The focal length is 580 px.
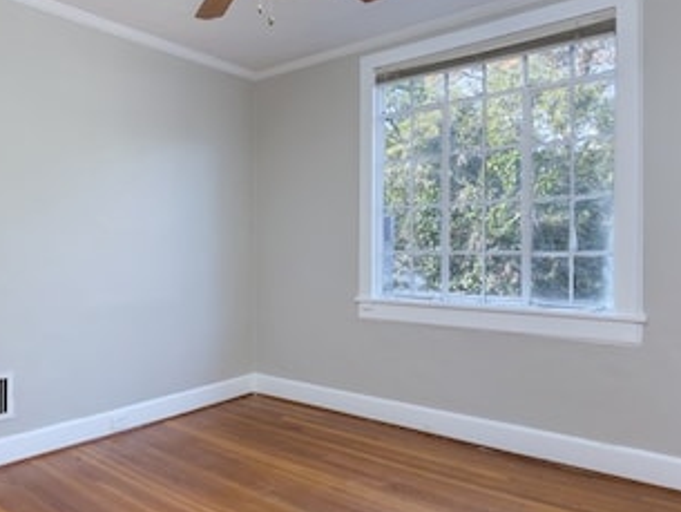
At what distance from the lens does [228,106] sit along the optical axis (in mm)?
4235

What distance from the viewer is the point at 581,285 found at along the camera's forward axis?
339 centimetres

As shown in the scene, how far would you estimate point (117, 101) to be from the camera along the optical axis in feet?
10.9

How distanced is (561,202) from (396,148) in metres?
1.05

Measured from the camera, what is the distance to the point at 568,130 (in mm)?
3418

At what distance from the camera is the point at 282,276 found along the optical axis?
4357mm

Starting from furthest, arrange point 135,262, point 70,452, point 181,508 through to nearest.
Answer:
1. point 135,262
2. point 70,452
3. point 181,508

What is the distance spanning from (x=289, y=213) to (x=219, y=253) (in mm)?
595

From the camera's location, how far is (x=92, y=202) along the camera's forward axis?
3.17m

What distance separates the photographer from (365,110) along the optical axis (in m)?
3.98

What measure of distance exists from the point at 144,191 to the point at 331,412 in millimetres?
1971

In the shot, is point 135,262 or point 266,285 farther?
point 266,285

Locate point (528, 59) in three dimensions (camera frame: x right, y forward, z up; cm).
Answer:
(96, 355, 108)

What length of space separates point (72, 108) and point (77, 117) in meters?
0.05

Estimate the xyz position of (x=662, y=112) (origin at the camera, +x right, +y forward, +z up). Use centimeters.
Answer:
(143, 317, 67)

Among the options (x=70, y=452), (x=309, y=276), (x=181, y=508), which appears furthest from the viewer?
(x=309, y=276)

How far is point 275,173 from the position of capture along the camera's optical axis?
4.38m

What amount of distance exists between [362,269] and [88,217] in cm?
182

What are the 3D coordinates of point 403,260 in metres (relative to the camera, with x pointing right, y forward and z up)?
(0.35, 3.97, -0.03)

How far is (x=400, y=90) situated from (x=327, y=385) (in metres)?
2.04

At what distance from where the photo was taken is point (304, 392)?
4240mm

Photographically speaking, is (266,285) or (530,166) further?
(266,285)

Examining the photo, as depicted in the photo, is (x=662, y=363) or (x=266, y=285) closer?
(x=662, y=363)
